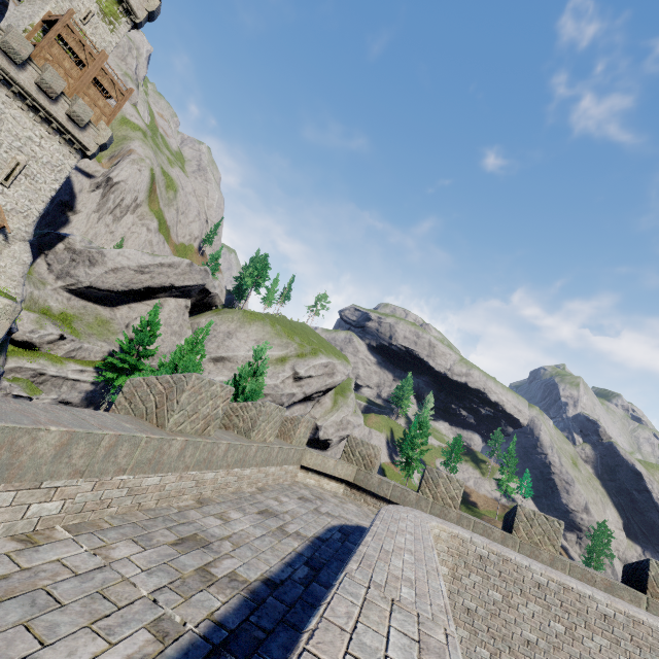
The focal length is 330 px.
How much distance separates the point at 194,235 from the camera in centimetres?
7094

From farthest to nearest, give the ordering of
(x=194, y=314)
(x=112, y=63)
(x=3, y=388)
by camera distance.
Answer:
(x=112, y=63)
(x=194, y=314)
(x=3, y=388)

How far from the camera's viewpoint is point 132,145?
200 feet

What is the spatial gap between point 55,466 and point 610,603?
955cm

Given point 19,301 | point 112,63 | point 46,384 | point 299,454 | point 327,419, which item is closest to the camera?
point 299,454

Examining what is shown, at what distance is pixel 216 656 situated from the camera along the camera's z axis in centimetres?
279

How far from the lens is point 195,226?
237 ft

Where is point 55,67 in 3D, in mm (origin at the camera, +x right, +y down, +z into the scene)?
(-22317, -21312, 26797)

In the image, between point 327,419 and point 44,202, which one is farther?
point 327,419

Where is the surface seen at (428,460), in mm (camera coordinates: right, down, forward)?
(23070, 30480, 76500)

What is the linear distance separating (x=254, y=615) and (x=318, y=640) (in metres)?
2.24

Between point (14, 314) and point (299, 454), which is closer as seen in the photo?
point (14, 314)

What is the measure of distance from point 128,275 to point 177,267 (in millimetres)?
5499

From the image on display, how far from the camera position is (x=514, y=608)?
6.63m

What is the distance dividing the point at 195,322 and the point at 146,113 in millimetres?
59047

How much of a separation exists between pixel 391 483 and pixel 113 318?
39.6 m

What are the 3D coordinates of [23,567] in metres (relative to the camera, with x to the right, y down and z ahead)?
(-2.70, 2.10, 2.90)

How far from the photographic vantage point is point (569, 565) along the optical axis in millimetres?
9688

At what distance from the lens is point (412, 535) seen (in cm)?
507

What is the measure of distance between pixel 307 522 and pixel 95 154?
3785 cm

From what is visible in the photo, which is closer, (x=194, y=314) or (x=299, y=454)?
(x=299, y=454)

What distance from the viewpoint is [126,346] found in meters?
33.5

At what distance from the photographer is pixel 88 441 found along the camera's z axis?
3652mm
